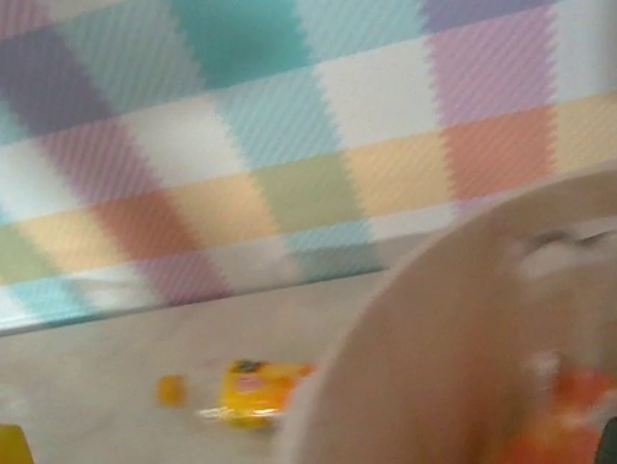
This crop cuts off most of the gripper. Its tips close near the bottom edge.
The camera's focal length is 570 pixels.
1. Relative to where the hand is now, is the bin located at column 400, row 416 left or right?
right
2. How far forward along the approach axis does the bin located at column 400, row 416 sit relative to the gripper's fingertips, in inches? Leave out the unit.
4.4
